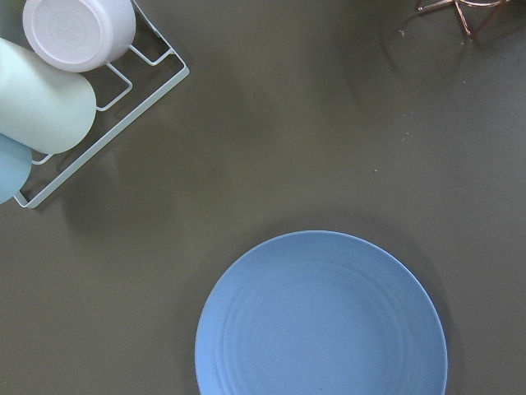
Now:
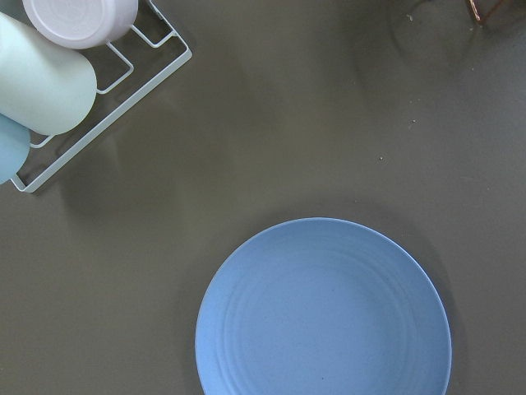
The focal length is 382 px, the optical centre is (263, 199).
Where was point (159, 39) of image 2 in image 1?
[156, 57]
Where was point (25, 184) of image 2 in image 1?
[27, 200]
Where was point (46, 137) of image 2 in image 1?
[46, 155]
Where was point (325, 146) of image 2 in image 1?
[321, 159]
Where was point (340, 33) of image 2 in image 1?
[334, 48]
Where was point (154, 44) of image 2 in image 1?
[152, 62]
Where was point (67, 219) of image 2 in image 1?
[69, 234]
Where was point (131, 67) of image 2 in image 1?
[129, 85]
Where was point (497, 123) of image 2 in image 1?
[489, 135]
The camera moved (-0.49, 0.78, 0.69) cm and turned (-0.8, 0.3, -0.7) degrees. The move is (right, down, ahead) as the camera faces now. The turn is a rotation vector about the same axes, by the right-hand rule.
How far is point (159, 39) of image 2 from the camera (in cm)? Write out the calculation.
In image 1: (156, 57)
Lens distortion: small
Corrected for the turn = (156, 57) rotated by (0.8, -0.3, 0.7) degrees = (155, 49)
Shift in y = 49 - 39 = 10 px
Pixels from centre = 49 - 199 = -150 px
Depth = (focal length * move down - pixels from centre * move ahead) / shift = (382 * 0.78 - (-150) * 0.69) / 10 = (297.96 - (-103.5)) / 10 = 401.46 / 10 = 40.1 cm
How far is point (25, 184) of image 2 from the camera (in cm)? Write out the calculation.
In image 1: (27, 200)
Lens distortion: small
Corrected for the turn = (27, 200) rotated by (0.8, -0.3, 0.7) degrees = (24, 192)
Shift in y = 192 - 184 = 8 px, too small to triangulate
Depth by eye ~ 40.9 cm
